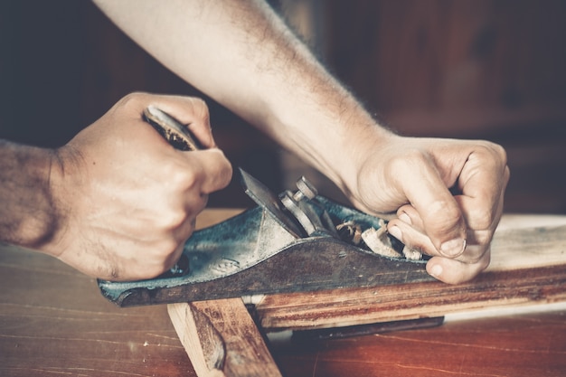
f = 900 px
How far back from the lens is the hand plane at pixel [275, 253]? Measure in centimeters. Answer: It's 55.0cm away.
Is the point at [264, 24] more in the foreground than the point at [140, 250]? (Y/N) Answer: N
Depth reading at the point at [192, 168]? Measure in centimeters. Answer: Estimated at 52.2cm.
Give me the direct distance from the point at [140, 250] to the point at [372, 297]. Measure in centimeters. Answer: 14.9cm or so.
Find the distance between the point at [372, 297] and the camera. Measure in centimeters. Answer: I'd say 57.0cm.
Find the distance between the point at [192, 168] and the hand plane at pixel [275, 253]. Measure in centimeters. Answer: The distance is about 7.5cm.
